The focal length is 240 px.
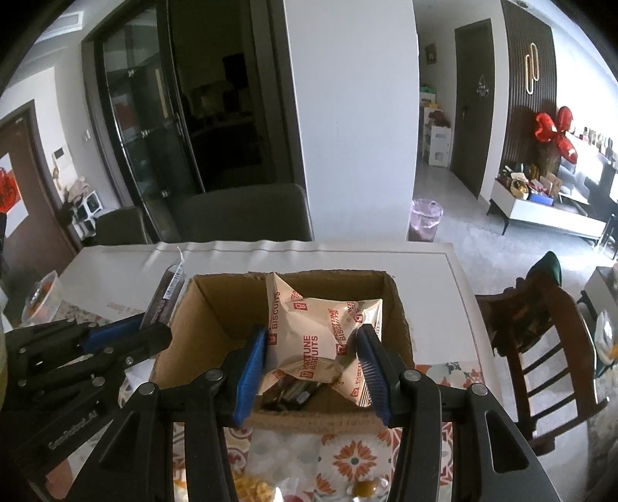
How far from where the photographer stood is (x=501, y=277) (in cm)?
130.1

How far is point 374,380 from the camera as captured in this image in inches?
3.45

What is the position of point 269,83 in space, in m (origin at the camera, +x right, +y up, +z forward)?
(-0.237, 0.982, 0.994)

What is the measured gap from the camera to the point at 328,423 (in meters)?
0.163

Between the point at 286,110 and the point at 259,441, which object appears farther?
the point at 286,110

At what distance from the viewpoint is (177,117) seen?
1074 millimetres

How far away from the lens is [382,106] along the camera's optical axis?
35.71 inches

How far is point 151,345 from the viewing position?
0.111m

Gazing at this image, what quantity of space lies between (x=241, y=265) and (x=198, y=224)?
0.208 m

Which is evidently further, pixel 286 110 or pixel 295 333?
pixel 286 110

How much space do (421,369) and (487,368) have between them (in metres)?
0.117

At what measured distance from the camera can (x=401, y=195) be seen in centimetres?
122.8

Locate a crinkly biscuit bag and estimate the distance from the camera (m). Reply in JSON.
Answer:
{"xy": [320, 328], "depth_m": 0.118}

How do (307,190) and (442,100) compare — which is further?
(442,100)

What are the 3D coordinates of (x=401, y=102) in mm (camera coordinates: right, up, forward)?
(418, 771, 876)

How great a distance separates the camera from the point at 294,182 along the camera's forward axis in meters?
1.240

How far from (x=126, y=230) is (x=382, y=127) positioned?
1188mm

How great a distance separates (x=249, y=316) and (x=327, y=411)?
0.163 m
